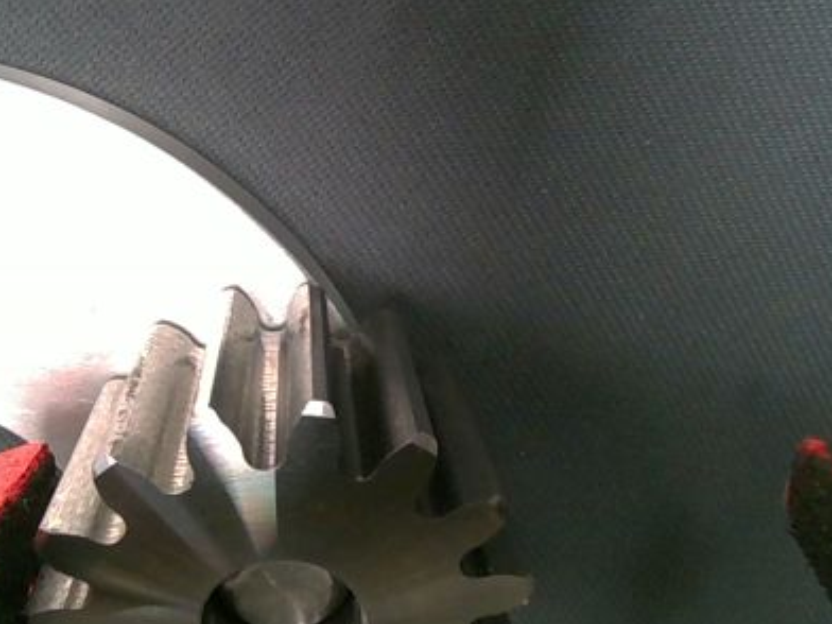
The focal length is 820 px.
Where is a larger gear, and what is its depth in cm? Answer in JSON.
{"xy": [285, 599], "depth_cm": 8.5}
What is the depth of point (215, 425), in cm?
7.3
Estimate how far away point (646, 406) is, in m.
0.120
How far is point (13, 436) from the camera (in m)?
0.113
